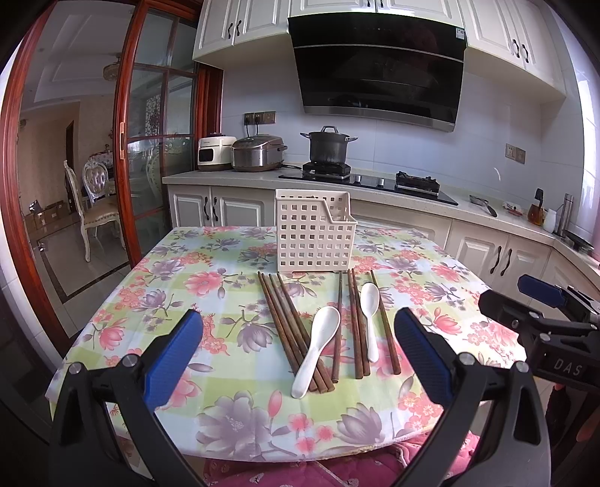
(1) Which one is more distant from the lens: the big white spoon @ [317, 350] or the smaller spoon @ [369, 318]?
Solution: the smaller spoon
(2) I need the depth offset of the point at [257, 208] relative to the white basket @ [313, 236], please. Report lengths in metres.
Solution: about 0.64 m
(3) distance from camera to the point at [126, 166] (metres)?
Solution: about 1.01 m
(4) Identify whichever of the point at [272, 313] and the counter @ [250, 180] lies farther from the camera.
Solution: the counter @ [250, 180]
